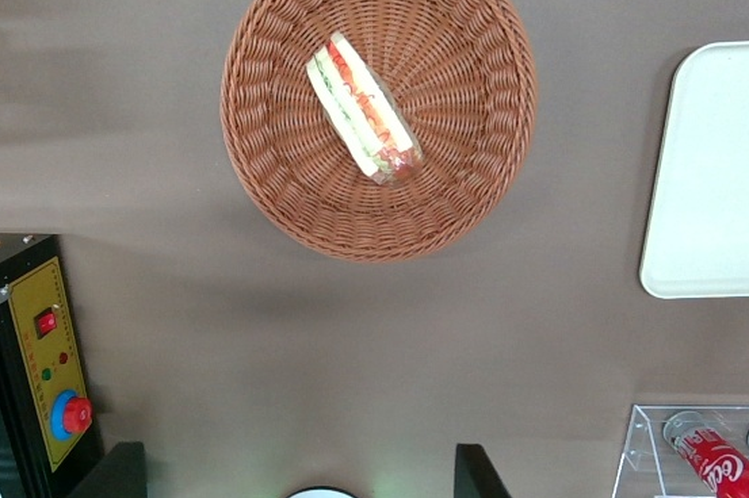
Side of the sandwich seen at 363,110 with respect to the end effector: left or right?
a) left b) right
b)
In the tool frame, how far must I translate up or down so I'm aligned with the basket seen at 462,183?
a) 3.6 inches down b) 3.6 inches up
b)
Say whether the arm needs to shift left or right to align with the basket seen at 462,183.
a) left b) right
b)
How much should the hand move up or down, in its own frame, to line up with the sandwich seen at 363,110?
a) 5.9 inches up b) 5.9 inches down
a)
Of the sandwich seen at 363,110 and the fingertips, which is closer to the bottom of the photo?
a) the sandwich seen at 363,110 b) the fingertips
b)
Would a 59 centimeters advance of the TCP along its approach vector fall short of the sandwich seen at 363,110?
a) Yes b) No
b)
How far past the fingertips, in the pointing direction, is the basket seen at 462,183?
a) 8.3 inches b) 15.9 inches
b)
